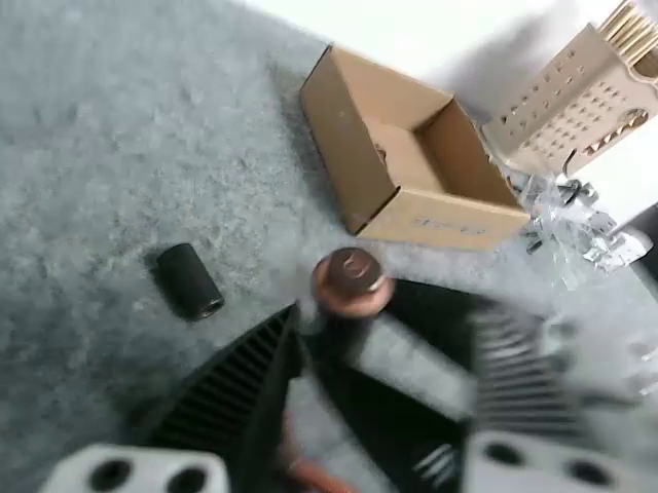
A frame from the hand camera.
how far away is the beige perforated rack near (576, 98) from the loose black sleeve near (189, 278)
A: 524 millimetres B: 770 millimetres
A
Can the hand, opened 50 millimetres, get around the loose black sleeve?
A: No B: Yes
B
Do you think the cardboard box or the beige perforated rack is closer to the camera?
A: the beige perforated rack B: the cardboard box
B
how big is the loose black sleeve lengthwise
A: 24 millimetres B: 15 millimetres C: 36 millimetres D: 56 millimetres
C
i need the depth for the loose black sleeve
A: 392 millimetres B: 57 millimetres C: 108 millimetres D: 206 millimetres
D
